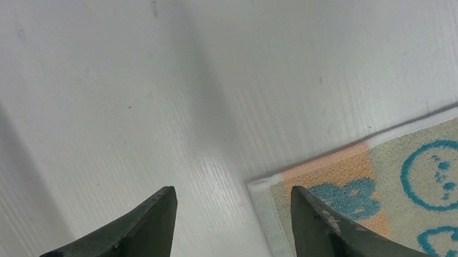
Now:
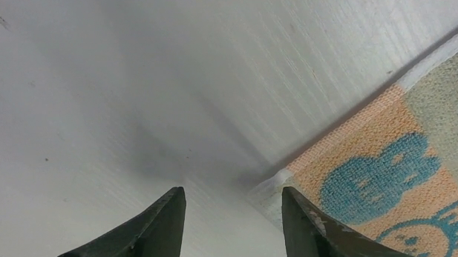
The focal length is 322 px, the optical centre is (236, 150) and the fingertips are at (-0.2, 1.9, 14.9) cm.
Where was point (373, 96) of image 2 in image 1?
[349, 144]
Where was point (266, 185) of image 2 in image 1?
[262, 182]
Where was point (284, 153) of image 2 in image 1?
[281, 164]
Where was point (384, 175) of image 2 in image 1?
[342, 202]
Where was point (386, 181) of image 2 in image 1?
[342, 207]
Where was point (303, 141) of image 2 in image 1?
[297, 159]
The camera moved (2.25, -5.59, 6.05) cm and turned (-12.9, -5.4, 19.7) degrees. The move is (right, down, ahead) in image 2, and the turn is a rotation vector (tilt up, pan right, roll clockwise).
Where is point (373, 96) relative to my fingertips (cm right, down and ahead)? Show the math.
Match in image 1: (349, 144)
Lens distortion: small
With the camera's turn undone = (349, 144) rotated by (12.9, 5.4, -19.7) degrees = (367, 22)
Disparity in y = 22 - 96 = -74 px
Pixels from centre = 22 - 150 = -128 px
Depth = (focal length × move down - pixels from centre × move ahead) / disparity = (322 × (-5.59) - (-128) × 6.05) / (-74) = (-1799.98 - (-774.4)) / (-74) = -1025.58 / (-74) = 13.9 cm
Right of the camera = (x - centre x) × depth / focal length = (373 - 236) × 13.9 / 322 = 5.9 cm
Down from the camera = (y - centre y) × depth / focal length = (96 - 150) × 13.9 / 322 = -2.3 cm
From the fingertips = (right, down, depth) - fingertips = (5.9, -2.3, 13.9) - (-0.2, 1.9, 14.9) = (6.1, -4.2, -1.0) cm
Between the fingers? no
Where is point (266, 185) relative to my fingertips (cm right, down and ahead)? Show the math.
Match in image 1: (262, 182)
Lens distortion: small
With the camera's turn undone = (262, 182) rotated by (12.9, 5.4, -19.7) degrees = (290, 94)
Disparity in y = 94 - 185 = -91 px
Pixels from centre = 94 - 150 = -56 px
Depth = (focal length × move down - pixels from centre × move ahead) / disparity = (322 × (-5.59) - (-56) × 6.05) / (-91) = (-1799.98 - (-338.8)) / (-91) = -1461.18 / (-91) = 16.1 cm
Right of the camera = (x - centre x) × depth / focal length = (266 - 236) × 16.1 / 322 = 1.5 cm
Down from the camera = (y - centre y) × depth / focal length = (185 - 150) × 16.1 / 322 = 1.8 cm
From the fingertips = (right, down, depth) - fingertips = (1.5, 1.8, 16.1) - (-0.2, 1.9, 14.9) = (1.7, -0.1, 1.2) cm
Between the fingers? maybe
